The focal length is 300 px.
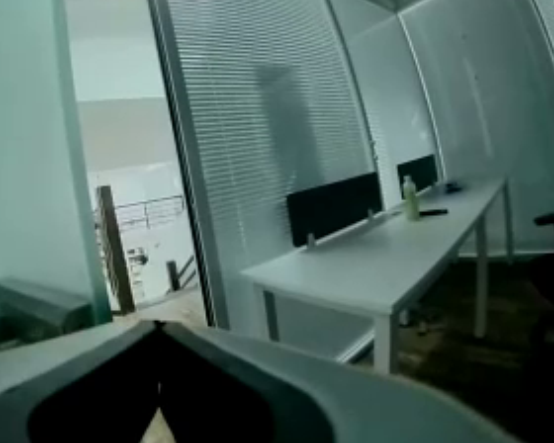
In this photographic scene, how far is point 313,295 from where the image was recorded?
92.8 centimetres

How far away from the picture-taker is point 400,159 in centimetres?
211.9

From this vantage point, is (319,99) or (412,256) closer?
(412,256)

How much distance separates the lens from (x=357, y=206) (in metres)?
1.68

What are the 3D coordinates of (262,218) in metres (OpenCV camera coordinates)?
(-0.060, -0.012, 1.279)

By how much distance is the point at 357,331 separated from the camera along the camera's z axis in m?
1.77

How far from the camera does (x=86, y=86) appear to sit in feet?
7.11

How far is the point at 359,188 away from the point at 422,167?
0.91 meters

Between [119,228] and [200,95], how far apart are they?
1.98m

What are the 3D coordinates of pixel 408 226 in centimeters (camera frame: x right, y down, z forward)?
(61.0, 3.3, 145.3)

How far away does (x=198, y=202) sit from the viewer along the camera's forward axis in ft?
3.46

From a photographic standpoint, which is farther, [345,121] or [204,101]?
[345,121]

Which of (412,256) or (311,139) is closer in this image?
(412,256)

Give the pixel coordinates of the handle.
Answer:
(32,303)

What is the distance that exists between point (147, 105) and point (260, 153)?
2.18 meters

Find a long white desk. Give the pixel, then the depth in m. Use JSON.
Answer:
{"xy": [396, 248], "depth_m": 1.184}

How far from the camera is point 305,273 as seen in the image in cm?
109.7

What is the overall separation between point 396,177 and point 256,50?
4.164ft

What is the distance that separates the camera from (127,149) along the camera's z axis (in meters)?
2.68
